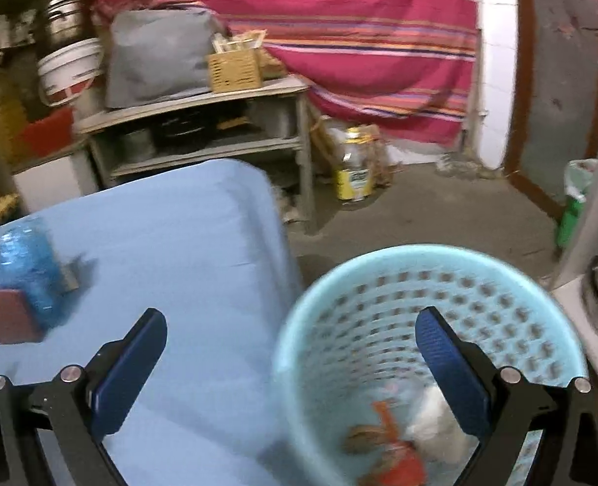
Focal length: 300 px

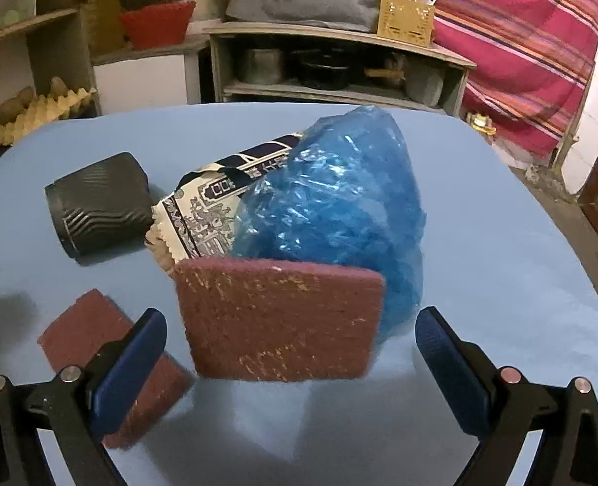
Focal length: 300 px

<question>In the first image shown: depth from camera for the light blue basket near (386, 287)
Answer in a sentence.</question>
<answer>Along the camera's viewing axis, the light blue basket near (386, 287) is 0.288 metres out.</answer>
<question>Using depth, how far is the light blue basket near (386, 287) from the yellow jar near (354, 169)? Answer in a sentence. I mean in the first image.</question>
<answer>The light blue basket near (386, 287) and the yellow jar near (354, 169) are 0.974 metres apart.</answer>
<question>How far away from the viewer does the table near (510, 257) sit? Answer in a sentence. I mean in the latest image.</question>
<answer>The distance between the lens and the table near (510, 257) is 0.205 metres.</answer>
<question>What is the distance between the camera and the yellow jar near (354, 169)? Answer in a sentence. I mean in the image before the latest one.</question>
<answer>In camera coordinates, the yellow jar near (354, 169) has a depth of 1.191 metres.</answer>
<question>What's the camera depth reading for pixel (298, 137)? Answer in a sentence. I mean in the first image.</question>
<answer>The scene depth at pixel (298, 137) is 0.959 metres.</answer>
